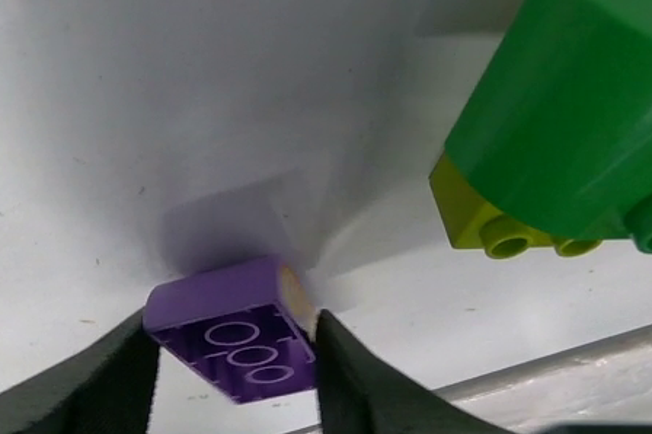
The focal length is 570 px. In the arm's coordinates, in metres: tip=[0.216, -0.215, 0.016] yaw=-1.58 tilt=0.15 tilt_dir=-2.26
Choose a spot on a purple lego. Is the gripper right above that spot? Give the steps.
Purple lego: pixel (233, 329)
Where the gripper would land: (234, 316)
Error right in the picture ~ 0.000 m
Error up in the picture ~ 0.004 m
Picture right, in the arm's axes = (cos(yaw), sin(yaw)) = (cos(-1.58), sin(-1.58)) = (-0.009, -1.000)
Picture up, in the arm's axes = (-sin(yaw), cos(yaw)) = (1.000, -0.009)
Move = error right * picture right + error up * picture up = 0.000 * (-0.009, -1.000) + 0.004 * (1.000, -0.009) = (0.004, 0.000) m
Goal = tip + move = (0.216, -0.215) + (0.004, 0.000) = (0.220, -0.215) m
Length of the move = sqrt(0.004**2 + 0.000**2) = 0.004 m
Lined up (within 0.02 m)? 0.004 < 0.02, so yes
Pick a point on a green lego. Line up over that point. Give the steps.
Green lego: pixel (587, 99)
Where the gripper would land: (234, 316)
Error right in the picture ~ 0.043 m
Error up in the picture ~ 0.088 m
Picture right, in the arm's axes = (cos(yaw), sin(yaw)) = (cos(-1.58), sin(-1.58)) = (-0.009, -1.000)
Picture up, in the arm's axes = (-sin(yaw), cos(yaw)) = (1.000, -0.009)
Move = error right * picture right + error up * picture up = 0.043 * (-0.009, -1.000) + 0.088 * (1.000, -0.009) = (0.088, -0.044) m
Goal = tip + move = (0.216, -0.215) + (0.088, -0.044) = (0.304, -0.259) m
Length of the move = sqrt(0.088**2 + (-0.044)**2) = 0.098 m
Already lined up (within 0.02 m)? 0.098 >= 0.02, so no
